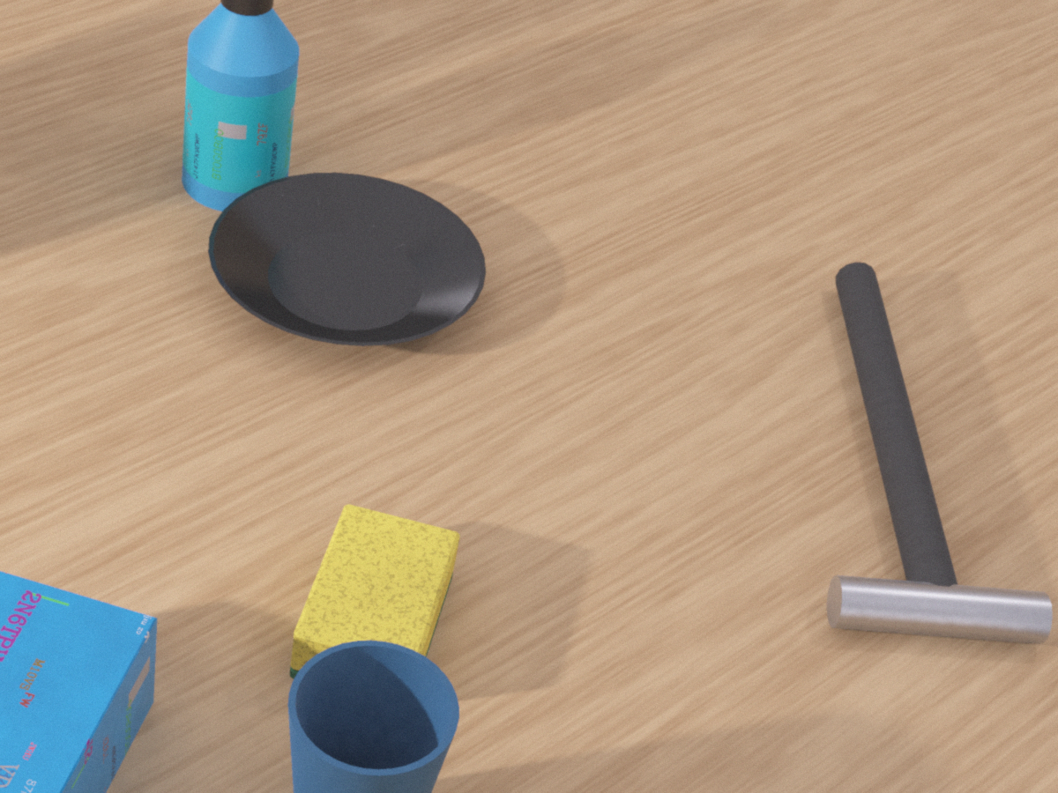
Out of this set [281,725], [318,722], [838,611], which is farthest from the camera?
[838,611]

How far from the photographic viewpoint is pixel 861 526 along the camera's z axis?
106.8 centimetres

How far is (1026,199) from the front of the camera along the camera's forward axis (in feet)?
4.363

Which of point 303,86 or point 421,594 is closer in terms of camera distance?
point 421,594

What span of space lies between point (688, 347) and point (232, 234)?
27.2cm

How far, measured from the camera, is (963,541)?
3.515 feet

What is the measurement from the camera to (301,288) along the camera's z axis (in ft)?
3.733

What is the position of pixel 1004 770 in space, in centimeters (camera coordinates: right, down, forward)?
(22.9, 18.0, 95.6)

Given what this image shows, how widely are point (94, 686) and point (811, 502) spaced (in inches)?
16.46

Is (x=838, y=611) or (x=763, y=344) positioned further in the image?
(x=763, y=344)

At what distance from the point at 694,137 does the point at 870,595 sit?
431 mm

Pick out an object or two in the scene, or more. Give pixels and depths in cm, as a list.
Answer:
- hammer [913,508]: 104.9 cm
- sponge [376,585]: 93.8 cm

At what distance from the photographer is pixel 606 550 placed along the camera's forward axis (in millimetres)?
1025

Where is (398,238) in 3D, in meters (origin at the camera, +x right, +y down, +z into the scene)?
(-0.077, -0.094, 1.182)

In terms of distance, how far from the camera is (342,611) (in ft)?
3.029

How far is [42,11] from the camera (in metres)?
1.316

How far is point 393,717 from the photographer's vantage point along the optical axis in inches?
33.55

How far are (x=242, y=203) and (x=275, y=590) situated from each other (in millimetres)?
285
